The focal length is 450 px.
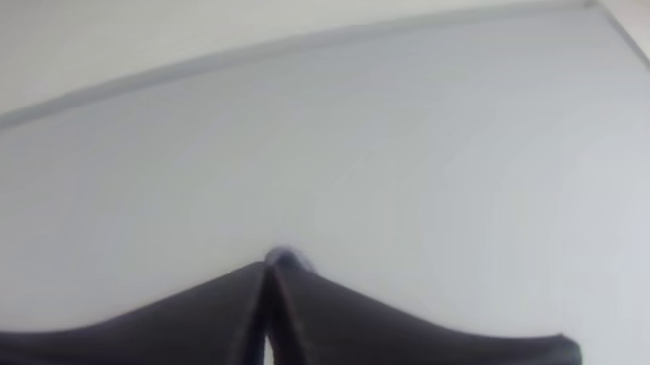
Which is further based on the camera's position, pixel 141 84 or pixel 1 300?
pixel 141 84

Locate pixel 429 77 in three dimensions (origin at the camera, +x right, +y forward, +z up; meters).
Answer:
(0.170, 0.690, 0.167)

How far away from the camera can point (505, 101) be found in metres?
0.664

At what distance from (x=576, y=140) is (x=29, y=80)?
3.269ft

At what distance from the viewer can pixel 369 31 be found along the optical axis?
2.430 ft

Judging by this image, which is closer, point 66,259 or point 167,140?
point 66,259

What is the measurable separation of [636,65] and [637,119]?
0.489 ft

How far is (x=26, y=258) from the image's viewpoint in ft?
1.789

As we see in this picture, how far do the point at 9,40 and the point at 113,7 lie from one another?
0.276 metres

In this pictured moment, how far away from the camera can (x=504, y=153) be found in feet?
2.029

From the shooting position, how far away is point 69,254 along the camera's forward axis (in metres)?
0.551

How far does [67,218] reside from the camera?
58.0 cm

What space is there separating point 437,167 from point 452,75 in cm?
18.0

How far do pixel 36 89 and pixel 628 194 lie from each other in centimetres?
105.0

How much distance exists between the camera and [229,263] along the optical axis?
21.55 inches

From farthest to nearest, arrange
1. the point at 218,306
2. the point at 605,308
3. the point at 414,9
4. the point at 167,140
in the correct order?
the point at 414,9
the point at 167,140
the point at 605,308
the point at 218,306

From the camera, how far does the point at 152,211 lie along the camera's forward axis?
58.4 centimetres

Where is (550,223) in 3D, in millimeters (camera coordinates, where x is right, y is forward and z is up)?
(317, 563, -60)

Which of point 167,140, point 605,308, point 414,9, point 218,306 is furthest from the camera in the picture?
point 414,9

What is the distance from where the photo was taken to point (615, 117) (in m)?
0.651

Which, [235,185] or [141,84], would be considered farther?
[141,84]

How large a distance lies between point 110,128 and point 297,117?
304mm

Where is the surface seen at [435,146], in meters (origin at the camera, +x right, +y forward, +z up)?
(0.159, 0.625, 0.049)
